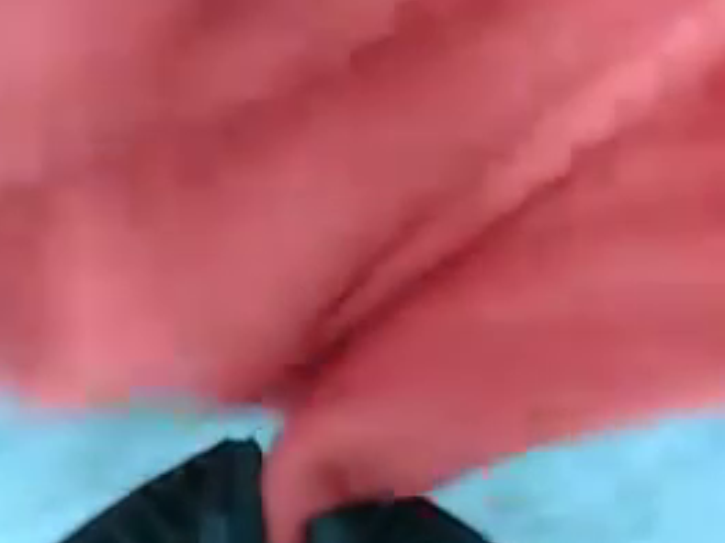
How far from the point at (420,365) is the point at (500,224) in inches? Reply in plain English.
About 0.7 in.

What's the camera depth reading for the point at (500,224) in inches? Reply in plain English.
The depth is 5.6 in.

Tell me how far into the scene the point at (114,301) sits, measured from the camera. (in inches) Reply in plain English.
Maybe 5.5 in.

